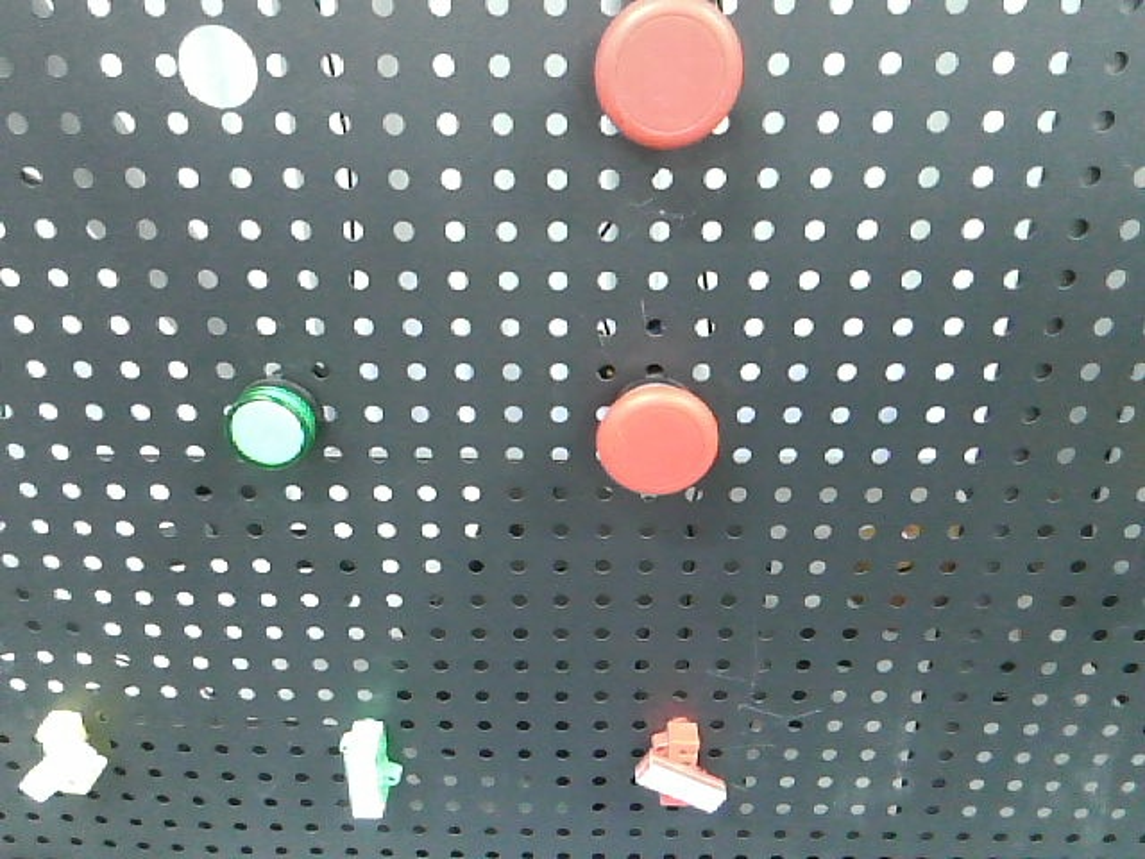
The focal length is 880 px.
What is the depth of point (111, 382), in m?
0.298
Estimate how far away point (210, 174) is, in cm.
26.7
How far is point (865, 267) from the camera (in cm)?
27.6
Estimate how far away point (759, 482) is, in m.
0.308
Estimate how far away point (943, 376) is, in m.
0.294
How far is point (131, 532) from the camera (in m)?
0.325
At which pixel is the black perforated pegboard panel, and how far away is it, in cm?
(897, 602), 33.4 cm
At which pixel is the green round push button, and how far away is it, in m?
(267, 425), 0.287 m
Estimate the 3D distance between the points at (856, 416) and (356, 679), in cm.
21.7
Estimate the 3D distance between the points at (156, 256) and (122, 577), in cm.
12.9
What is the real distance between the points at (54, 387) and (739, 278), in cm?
23.1
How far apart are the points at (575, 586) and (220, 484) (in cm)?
13.3
